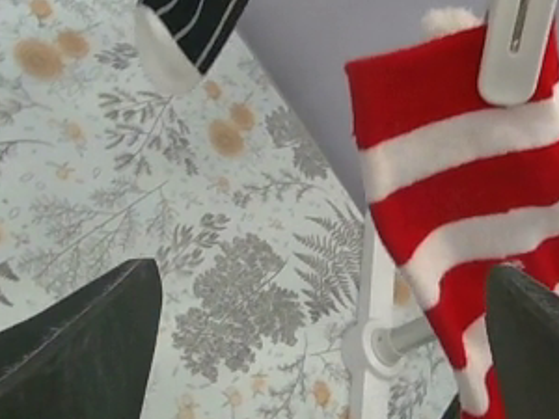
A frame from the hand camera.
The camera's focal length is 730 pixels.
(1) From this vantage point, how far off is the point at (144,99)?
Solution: 64.9 cm.
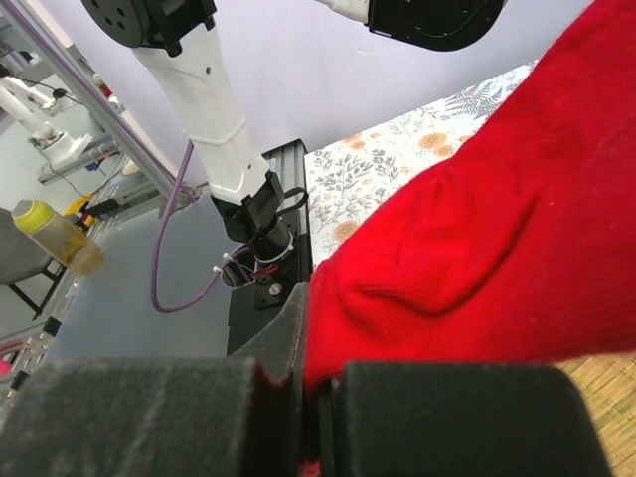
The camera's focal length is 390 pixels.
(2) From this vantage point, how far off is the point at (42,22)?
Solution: 61.9 cm.
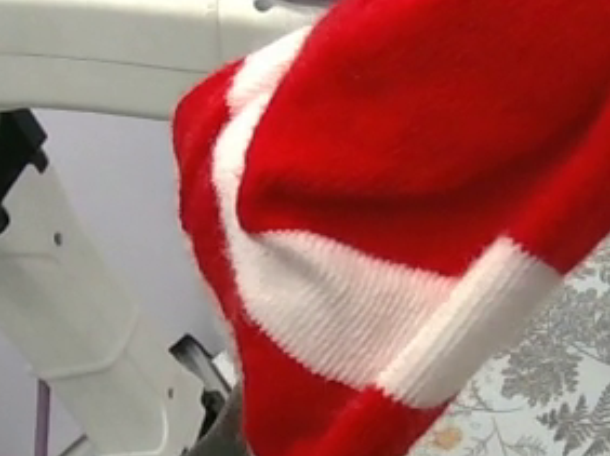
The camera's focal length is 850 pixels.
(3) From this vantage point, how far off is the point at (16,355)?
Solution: 79.8 cm.
